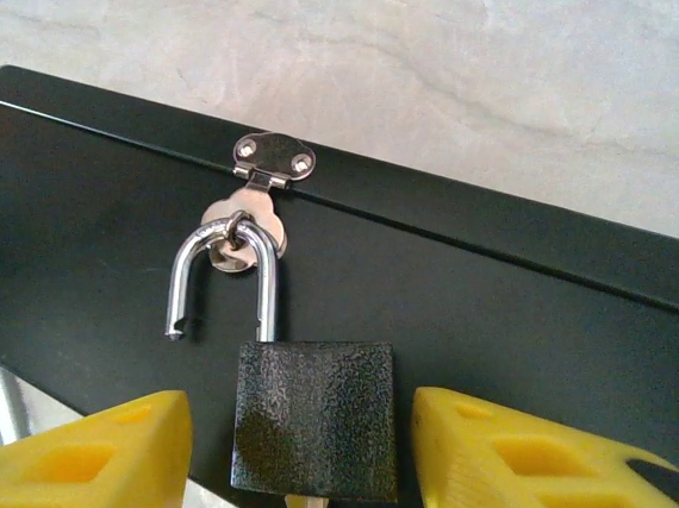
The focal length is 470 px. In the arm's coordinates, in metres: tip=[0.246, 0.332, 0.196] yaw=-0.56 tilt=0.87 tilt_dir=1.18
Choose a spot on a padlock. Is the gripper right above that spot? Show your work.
Padlock: at (316, 420)
Where the gripper would land: (299, 414)
Offset right in the picture ≈ 0.005 m
Offset up in the picture ≈ -0.002 m
Picture right, in the arm's axes = (cos(yaw), sin(yaw)) = (cos(-0.56), sin(-0.56)) = (0.847, -0.531)
Picture up, in the arm's axes = (-sin(yaw), cos(yaw)) = (0.531, 0.847)
Move = offset right × picture right + offset up × picture up = 0.005 × (0.847, -0.531) + (-0.002) × (0.531, 0.847) = (0.003, -0.004) m
Goal = tip + move = (0.246, 0.332) + (0.003, -0.004) = (0.249, 0.328) m
Length of the move = √(0.003² + (-0.004)²) = 0.005 m
Lined up (within 0.02 m)? 0.005 < 0.02, so yes
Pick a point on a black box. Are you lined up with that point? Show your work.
Black box: at (490, 296)
Where the gripper would land: (299, 414)
Offset right in the picture ≈ 0.042 m
Offset up in the picture ≈ 0.024 m
Picture right, in the arm's axes = (cos(yaw), sin(yaw)) = (cos(-0.56), sin(-0.56)) = (0.847, -0.531)
Picture up, in the arm's axes = (-sin(yaw), cos(yaw)) = (0.531, 0.847)
Move = offset right × picture right + offset up × picture up = 0.042 × (0.847, -0.531) + 0.024 × (0.531, 0.847) = (0.048, -0.002) m
Goal = tip + move = (0.246, 0.332) + (0.048, -0.002) = (0.294, 0.330) m
Length of the move = √(0.048² + (-0.002)²) = 0.048 m
Lined up (within 0.02 m)? 0.048 ≥ 0.02, so no
